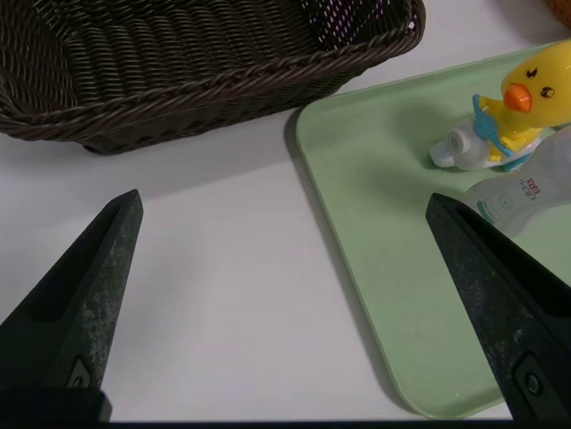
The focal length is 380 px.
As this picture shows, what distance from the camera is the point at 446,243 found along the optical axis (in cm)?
11.8

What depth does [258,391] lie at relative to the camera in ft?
0.880

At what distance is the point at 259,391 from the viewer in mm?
268

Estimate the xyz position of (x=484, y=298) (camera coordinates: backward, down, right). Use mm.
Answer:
(-98, 21, 49)

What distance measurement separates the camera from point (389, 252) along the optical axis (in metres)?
0.315

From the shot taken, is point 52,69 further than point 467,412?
Yes

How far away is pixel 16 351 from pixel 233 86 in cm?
20.2

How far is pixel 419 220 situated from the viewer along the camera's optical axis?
0.329 meters

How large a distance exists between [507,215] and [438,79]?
0.166 metres

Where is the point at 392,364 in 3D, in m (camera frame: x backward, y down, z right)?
(-0.285, 0.109, 0.078)

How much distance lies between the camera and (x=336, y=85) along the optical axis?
0.328 m

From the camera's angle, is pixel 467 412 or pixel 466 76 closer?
pixel 467 412

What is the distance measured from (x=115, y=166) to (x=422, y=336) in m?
0.281

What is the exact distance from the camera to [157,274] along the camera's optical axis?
0.288 metres

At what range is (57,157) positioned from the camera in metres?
0.311

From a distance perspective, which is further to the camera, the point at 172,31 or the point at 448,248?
the point at 172,31

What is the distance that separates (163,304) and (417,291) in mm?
196
